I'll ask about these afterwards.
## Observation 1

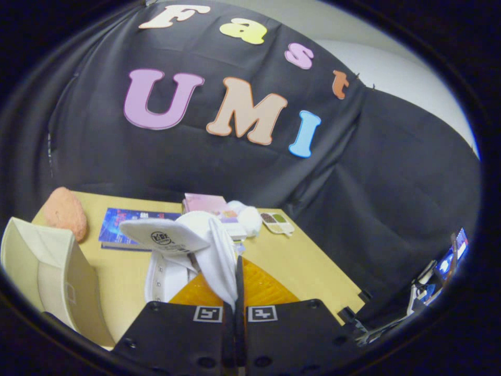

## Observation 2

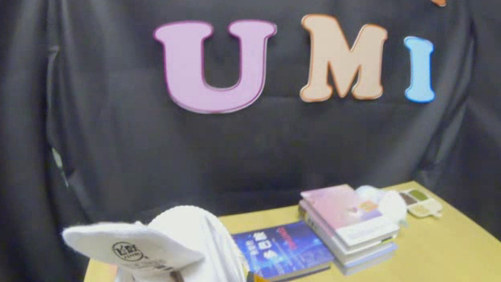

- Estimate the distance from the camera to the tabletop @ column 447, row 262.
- 47.9 cm
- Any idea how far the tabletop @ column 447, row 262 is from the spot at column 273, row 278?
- 48.4 cm
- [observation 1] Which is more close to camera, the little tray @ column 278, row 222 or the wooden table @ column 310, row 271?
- The wooden table
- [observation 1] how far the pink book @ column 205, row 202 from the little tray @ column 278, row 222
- 38.1 cm
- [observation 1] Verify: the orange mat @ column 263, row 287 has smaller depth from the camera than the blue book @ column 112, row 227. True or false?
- True
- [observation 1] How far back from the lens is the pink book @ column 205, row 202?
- 59.7 cm
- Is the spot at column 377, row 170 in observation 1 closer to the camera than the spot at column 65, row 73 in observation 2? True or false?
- False
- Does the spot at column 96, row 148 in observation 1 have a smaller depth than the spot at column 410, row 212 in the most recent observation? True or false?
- True
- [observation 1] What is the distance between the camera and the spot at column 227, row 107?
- 67.8 cm
